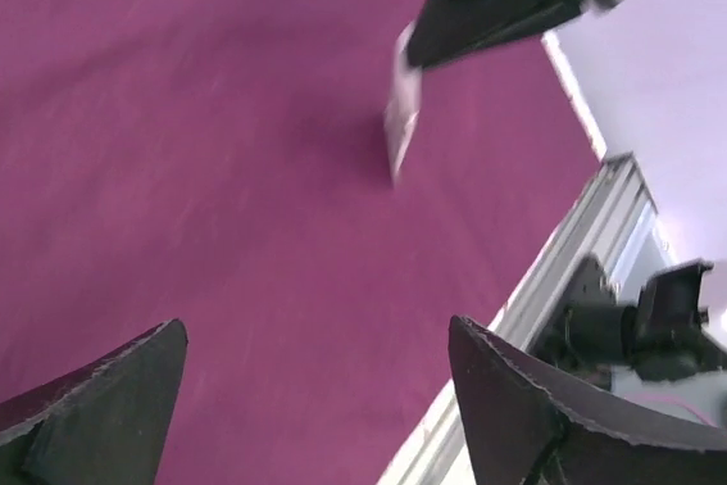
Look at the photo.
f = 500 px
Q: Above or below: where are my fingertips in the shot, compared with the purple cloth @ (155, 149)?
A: below
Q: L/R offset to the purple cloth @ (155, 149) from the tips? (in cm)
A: 9.7 to the left
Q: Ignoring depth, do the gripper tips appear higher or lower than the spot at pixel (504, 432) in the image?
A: higher
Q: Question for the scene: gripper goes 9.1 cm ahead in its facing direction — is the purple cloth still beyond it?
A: yes
